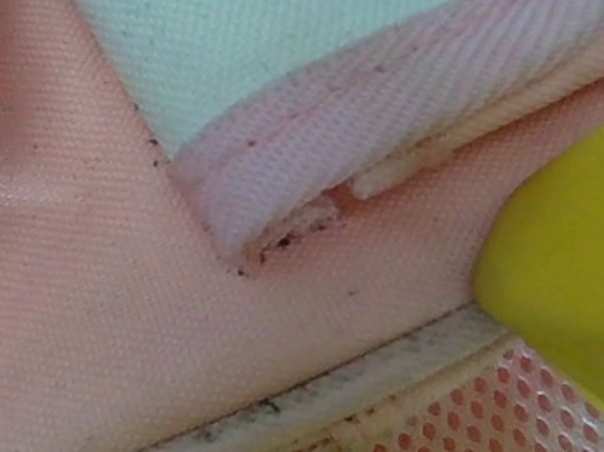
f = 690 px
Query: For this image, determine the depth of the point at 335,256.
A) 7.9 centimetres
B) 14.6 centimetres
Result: A)
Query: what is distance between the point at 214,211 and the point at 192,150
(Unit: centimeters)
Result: 0.7 centimetres.
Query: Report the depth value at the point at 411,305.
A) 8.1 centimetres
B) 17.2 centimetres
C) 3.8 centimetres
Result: A)
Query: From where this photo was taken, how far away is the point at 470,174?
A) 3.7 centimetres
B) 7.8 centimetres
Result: B)
